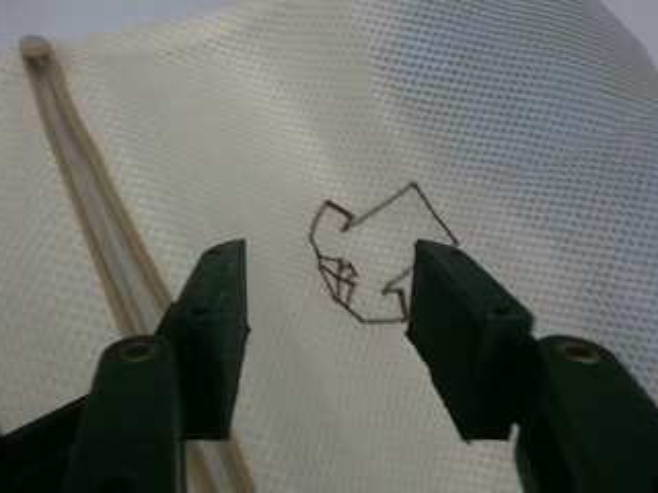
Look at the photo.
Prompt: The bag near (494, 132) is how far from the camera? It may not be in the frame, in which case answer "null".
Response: 21.0 cm

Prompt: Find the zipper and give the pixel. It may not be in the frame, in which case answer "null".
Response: (89, 224)

